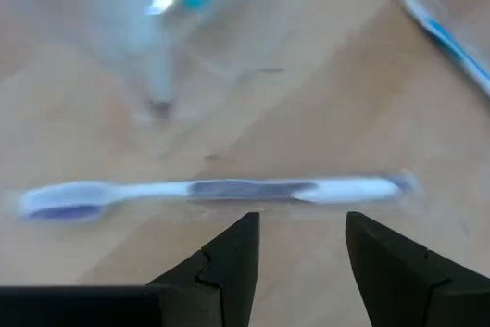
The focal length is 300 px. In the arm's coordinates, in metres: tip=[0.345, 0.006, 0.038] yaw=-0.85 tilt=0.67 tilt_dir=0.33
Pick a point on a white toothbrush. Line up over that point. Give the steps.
White toothbrush: pixel (77, 200)
Where the gripper would land: (269, 229)
Gap right in the image ≈ -0.086 m
Gap up in the image ≈ 0.010 m
Image right, in the arm's axes = (cos(yaw), sin(yaw)) = (cos(-0.85), sin(-0.85)) = (0.660, -0.751)
Image up, in the arm's axes = (-sin(yaw), cos(yaw)) = (0.751, 0.660)
Move = gap right × image right + gap up × image up = -0.086 × (0.660, -0.751) + 0.010 × (0.751, 0.660) = (-0.049, 0.071) m
Target = tip + move = (0.345, 0.006) + (-0.049, 0.071) = (0.296, 0.077) m
Length of the move = √((-0.049)² + 0.071²) = 0.086 m
Lined up before moving (within 0.02 m)? 0.086 ≥ 0.02, so no
